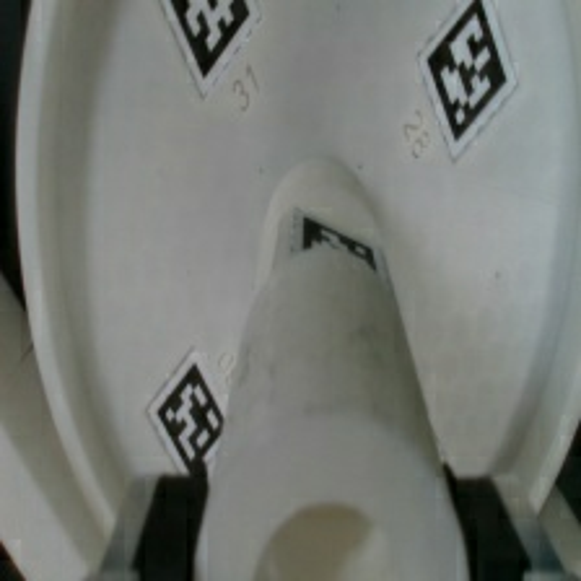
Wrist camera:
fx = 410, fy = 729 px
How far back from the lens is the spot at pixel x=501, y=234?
0.150m.
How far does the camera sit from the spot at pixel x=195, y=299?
0.152m.
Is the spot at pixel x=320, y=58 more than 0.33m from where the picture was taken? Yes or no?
No.
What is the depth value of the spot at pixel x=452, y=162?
0.145m.
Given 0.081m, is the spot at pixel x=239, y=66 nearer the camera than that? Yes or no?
No.
